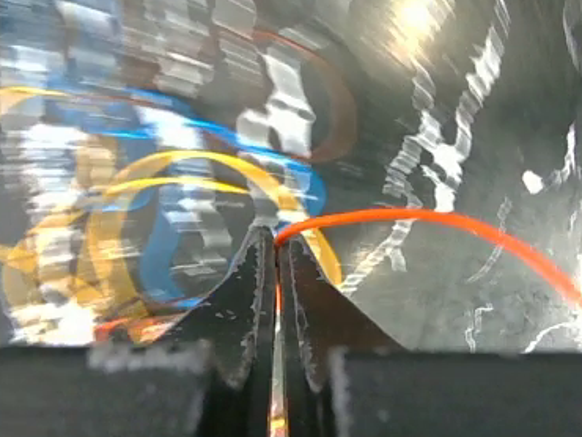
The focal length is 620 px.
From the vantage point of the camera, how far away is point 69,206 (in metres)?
0.347

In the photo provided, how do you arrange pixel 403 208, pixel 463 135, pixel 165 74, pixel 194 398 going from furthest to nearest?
pixel 165 74 > pixel 403 208 > pixel 463 135 > pixel 194 398

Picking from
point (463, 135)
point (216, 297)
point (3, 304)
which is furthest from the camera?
point (3, 304)

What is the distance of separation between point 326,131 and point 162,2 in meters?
0.098

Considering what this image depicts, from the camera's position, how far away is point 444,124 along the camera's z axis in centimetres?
23.6

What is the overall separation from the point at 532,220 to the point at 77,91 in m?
0.229

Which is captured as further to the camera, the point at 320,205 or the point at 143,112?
the point at 143,112

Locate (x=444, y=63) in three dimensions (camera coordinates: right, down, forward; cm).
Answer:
(5.8, -5.8, 22.8)

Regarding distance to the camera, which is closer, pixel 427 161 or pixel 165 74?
pixel 427 161

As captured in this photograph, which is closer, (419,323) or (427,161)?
(427,161)

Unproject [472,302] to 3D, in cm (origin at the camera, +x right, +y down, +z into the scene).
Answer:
(7.4, 3.4, 25.5)

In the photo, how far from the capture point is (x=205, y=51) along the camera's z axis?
0.274 metres

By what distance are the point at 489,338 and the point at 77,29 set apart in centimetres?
24.3

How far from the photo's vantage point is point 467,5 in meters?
0.217

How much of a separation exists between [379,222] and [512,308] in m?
0.062

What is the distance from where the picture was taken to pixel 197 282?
0.321 metres

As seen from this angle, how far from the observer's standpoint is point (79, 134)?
32.6 centimetres

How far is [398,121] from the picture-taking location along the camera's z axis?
0.244 m

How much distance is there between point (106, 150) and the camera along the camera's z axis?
0.321 metres

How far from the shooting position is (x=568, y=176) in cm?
22.2

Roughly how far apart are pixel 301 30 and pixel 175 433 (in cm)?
23.4

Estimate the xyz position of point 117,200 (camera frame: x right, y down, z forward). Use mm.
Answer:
(-93, -10, 329)

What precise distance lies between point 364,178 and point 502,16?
3.30 inches
